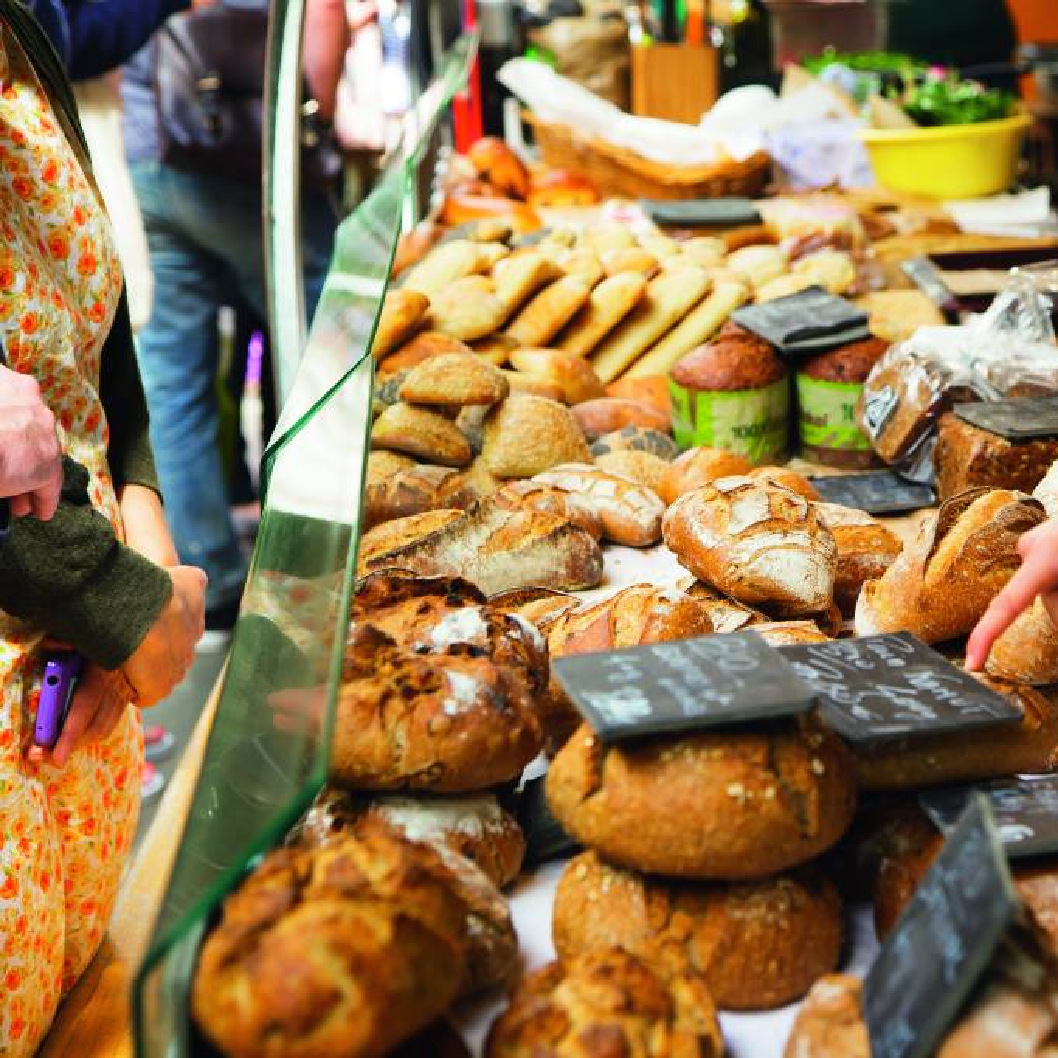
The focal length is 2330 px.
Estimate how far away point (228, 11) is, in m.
3.363
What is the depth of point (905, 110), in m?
3.947
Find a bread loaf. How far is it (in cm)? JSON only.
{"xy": [1054, 722], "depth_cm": 156.6}
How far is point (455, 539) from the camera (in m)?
1.984
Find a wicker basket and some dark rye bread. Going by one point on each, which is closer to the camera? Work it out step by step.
Wicker basket: at (644, 172), depth ~ 373.1 cm
Dark rye bread: at (706, 799), depth ~ 137.3 cm
Compare the depths: 137.3 < 373.1
Answer: dark rye bread
